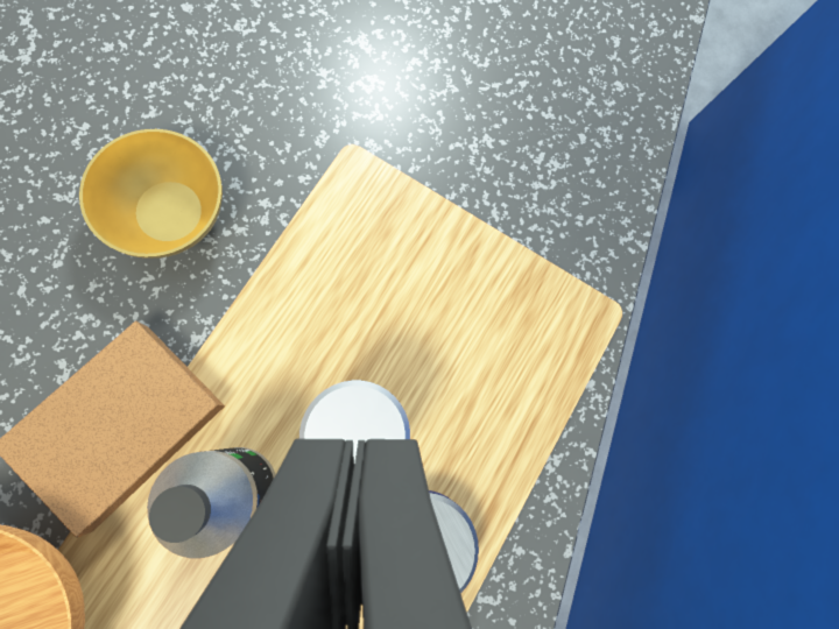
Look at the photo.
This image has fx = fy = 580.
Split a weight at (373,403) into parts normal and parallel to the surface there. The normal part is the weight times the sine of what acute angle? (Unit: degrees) 90
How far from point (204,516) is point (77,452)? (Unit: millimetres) 184
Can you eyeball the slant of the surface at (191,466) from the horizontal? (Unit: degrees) 58
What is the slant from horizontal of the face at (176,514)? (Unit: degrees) 0
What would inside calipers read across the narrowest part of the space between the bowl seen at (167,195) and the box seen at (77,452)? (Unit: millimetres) 51
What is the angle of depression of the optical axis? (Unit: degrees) 77
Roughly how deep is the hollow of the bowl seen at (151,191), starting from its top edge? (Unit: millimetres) 43
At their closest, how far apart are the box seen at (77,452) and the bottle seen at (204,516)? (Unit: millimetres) 23
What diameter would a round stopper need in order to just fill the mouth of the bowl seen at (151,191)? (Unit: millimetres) 106
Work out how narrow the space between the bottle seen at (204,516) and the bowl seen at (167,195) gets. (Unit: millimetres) 160
